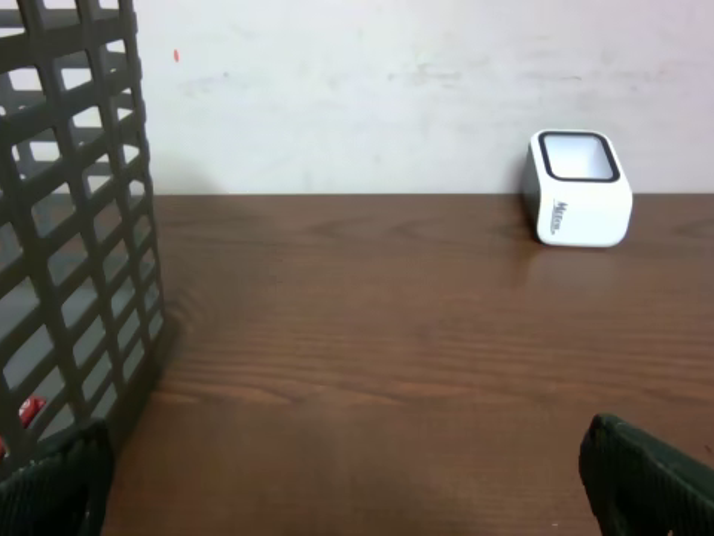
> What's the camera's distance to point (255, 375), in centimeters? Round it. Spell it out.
Thirty-four centimetres
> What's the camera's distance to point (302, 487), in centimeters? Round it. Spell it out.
Twenty-seven centimetres
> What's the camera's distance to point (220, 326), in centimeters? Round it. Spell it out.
Thirty-nine centimetres
